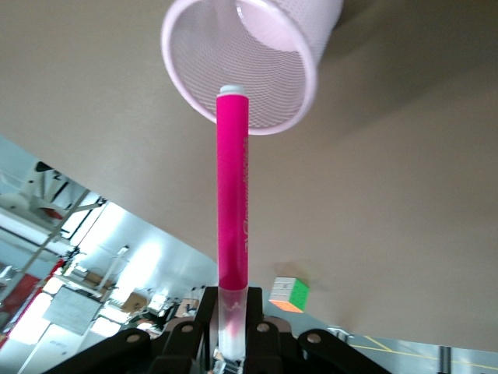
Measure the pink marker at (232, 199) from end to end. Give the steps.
Real size ≈ 12.5 cm
Edge pixels: (232, 85), (232, 359)
Size in the image = 359 - 85 = 274 px
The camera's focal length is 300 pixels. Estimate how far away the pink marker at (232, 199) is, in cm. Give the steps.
Depth = focal length · real size / size in the image = 300 · 12.5 / 274 = 13.7 cm
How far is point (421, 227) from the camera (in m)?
0.37
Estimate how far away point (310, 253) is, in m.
0.55
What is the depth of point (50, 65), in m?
0.35
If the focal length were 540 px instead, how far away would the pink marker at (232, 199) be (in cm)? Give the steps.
Depth = focal length · real size / size in the image = 540 · 12.5 / 274 = 24.6 cm
